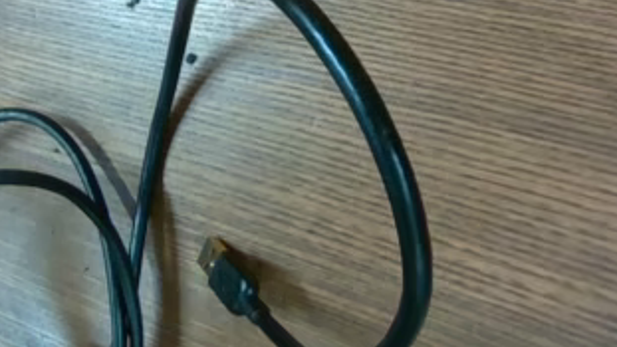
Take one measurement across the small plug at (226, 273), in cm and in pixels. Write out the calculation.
True size ≈ 3.4 cm
Edge pixels: (206, 239), (254, 319)
Apparent size = sqrt((254 - 206)^2 + (319 - 239)^2) = 93 px
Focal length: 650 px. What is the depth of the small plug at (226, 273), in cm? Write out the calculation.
Distance = focal length * true size / apparent size = 650 * 3.4 / 93 = 23.8 cm
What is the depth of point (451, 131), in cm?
19.9
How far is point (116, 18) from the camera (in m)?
0.248
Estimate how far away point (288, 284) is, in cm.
23.1
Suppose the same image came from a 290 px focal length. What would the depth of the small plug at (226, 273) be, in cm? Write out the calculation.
Distance = focal length * true size / apparent size = 290 * 3.4 / 93 = 10.6 cm
